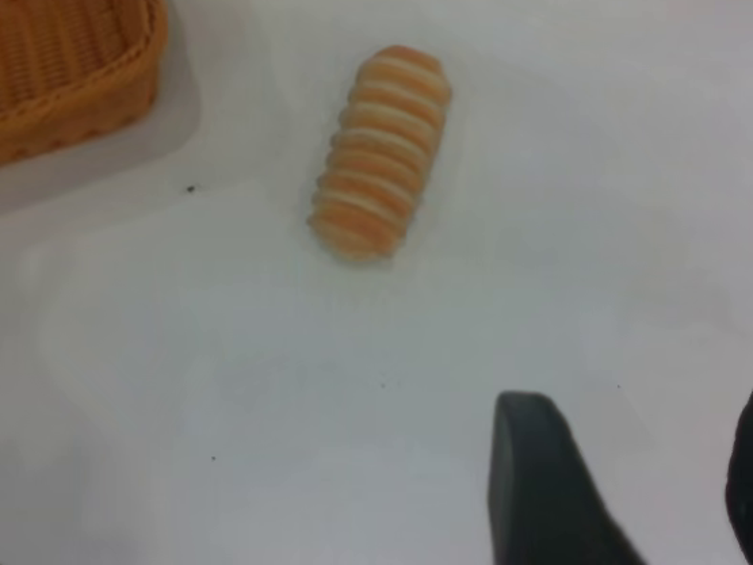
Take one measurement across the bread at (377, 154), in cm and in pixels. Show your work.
True size ≈ 6.5 cm
Opposite edges: (332, 139), (431, 172)
Size in pixels = sqrt((431 - 332)^2 + (172 - 139)^2) = 104 px
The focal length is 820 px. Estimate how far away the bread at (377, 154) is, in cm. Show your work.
Distance = focal length * true size / size in pixels = 820 * 6.5 / 104 = 51.2 cm
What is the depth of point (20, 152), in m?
0.536
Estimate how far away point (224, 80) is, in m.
0.573
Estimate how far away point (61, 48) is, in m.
0.571
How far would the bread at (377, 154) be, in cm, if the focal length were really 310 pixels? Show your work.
Distance = focal length * true size / size in pixels = 310 * 6.5 / 104 = 19.4 cm
